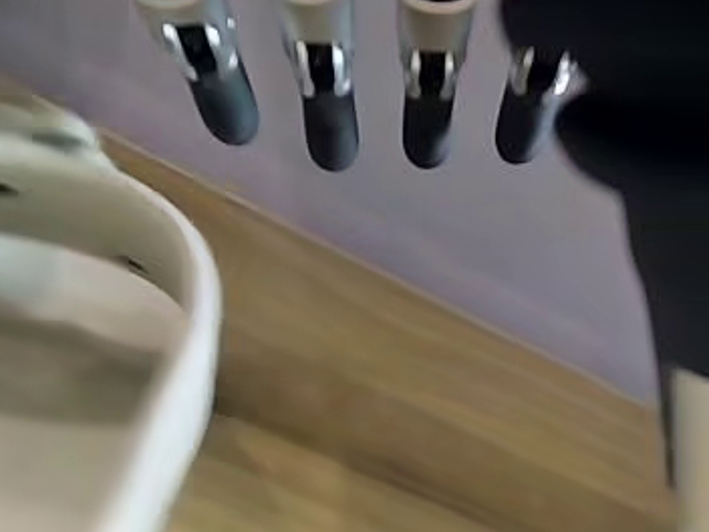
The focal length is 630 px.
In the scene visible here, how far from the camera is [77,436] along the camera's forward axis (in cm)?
14.3

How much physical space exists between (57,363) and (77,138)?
55mm

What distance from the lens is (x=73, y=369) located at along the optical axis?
16.4 cm

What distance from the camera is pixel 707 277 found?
6.0 centimetres

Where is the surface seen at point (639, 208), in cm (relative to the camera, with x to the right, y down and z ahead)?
(2.8, -0.6, 6.2)

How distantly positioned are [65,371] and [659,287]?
145 millimetres

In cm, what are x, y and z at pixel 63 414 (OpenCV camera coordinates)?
(-6.8, 3.5, 14.8)

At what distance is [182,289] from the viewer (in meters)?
0.167

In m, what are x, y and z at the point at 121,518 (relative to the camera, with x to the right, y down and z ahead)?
(-0.040, 0.043, 0.103)

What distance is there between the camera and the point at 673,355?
0.223ft

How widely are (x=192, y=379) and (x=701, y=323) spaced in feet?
0.340

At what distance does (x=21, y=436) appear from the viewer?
137 millimetres

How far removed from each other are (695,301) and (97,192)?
0.447ft

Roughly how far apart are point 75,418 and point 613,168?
0.133 metres

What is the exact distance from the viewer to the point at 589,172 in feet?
0.215

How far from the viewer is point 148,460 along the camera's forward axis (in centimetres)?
11.8

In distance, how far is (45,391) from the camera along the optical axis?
153 mm
